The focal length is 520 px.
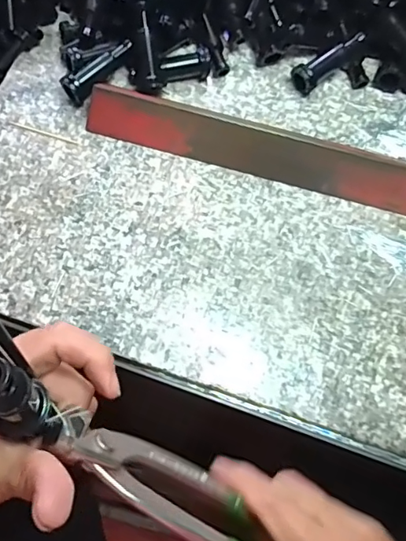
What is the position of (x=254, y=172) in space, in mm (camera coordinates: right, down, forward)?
(40, -78, 413)

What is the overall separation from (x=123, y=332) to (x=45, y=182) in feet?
0.43

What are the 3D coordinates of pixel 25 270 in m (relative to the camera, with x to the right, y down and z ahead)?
(-0.126, 0.000, 0.360)

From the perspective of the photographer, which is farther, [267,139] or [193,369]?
[267,139]

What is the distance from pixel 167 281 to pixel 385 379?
162 mm

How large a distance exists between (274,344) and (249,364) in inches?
0.93

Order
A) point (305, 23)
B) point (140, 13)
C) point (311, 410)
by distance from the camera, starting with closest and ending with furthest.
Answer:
point (311, 410) → point (140, 13) → point (305, 23)

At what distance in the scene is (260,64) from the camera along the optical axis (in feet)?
1.49

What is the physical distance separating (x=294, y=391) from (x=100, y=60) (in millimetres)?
291

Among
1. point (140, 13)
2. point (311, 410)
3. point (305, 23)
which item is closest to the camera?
point (311, 410)

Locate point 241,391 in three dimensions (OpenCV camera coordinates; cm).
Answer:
(2.4, 7.9, 35.0)

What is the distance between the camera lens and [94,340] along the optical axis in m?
0.25

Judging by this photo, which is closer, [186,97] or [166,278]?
[166,278]

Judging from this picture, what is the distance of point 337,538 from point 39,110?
0.36m

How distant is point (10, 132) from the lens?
40.0cm

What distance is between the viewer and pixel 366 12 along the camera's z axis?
0.45 m

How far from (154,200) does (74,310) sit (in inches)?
4.06

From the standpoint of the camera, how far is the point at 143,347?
0.35m

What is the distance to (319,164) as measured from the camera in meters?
0.41

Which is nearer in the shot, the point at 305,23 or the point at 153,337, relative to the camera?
the point at 153,337

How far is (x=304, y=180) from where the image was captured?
1.355ft

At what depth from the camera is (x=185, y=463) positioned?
0.913ft

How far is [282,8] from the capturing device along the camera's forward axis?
0.46 metres
